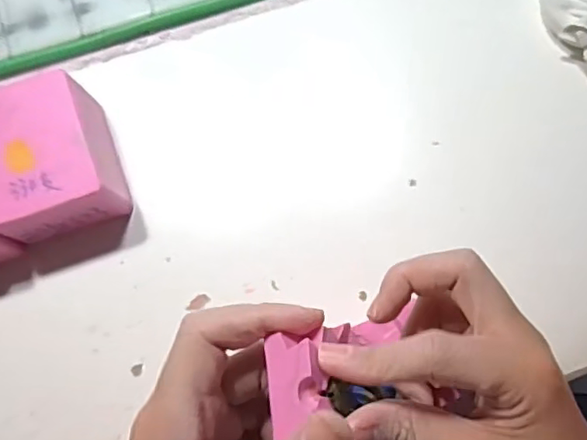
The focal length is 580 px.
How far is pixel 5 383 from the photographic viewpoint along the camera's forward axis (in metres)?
0.324

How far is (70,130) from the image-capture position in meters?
0.318

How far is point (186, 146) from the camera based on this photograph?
350 millimetres

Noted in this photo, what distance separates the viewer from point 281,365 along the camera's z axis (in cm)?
22.0

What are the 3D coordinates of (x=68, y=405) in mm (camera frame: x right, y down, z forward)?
(-106, 94, 315)

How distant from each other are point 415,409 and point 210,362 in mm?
80

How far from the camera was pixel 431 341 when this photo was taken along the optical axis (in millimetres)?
207

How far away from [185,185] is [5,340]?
116mm

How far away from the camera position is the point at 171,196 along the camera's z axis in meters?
0.341

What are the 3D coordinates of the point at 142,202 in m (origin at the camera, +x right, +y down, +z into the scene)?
(-0.074, -0.007, 0.340)

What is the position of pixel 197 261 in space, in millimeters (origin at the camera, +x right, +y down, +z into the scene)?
(-47, 24, 329)

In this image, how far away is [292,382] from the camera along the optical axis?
215 millimetres

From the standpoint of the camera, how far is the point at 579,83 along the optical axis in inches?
12.52

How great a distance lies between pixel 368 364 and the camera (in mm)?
213
